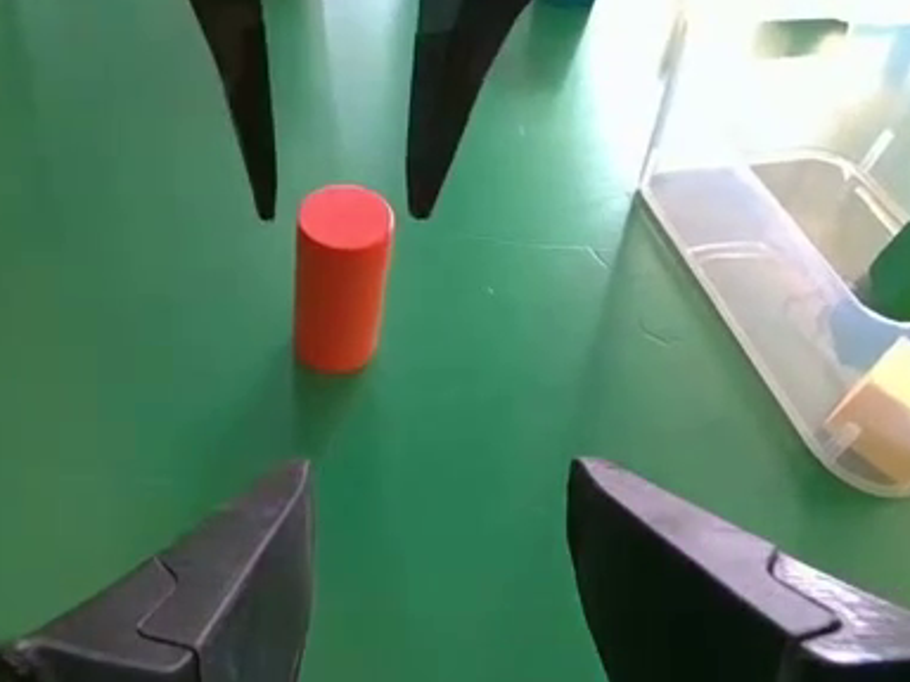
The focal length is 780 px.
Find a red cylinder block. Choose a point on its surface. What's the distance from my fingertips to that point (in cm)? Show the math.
Where the fingertips would meet: at (454, 489), depth ~ 10.9 cm
Red cylinder block: at (342, 285), depth ~ 23.2 cm
Forward = object depth - fingertip depth = 23.2 - 10.9 = 12.3 cm
Right of the fingertips ~ -2.2 cm
Down from the fingertips ~ -4.0 cm
Distance = sqrt(forward**2 + right**2 + down**2) = sqrt(12.3**2 + (-2.2)**2 + (-4.0)**2) = 13.1 cm
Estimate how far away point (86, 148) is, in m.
0.334
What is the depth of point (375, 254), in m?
0.226
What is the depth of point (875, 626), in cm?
6.0
